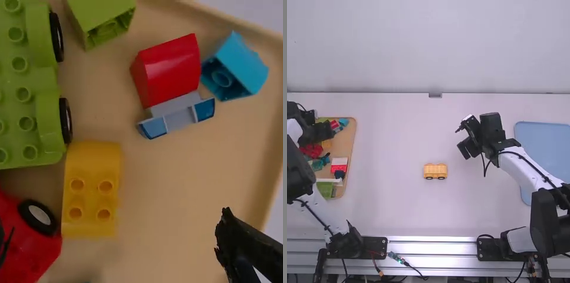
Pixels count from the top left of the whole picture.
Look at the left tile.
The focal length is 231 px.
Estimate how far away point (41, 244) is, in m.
0.131
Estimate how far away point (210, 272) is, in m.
0.164
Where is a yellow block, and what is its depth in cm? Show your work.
Position in the image: (91, 190)
Edges: (88, 236), (95, 140)
Size in pixels = sqrt((95 - 88)**2 + (236 - 140)**2) = 96 px
Actual size ~ 5.8 cm
Distance from the camera = focal length * actual size / size in pixels = 231 * 5.8 / 96 = 14.0 cm
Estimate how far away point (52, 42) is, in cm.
12.5
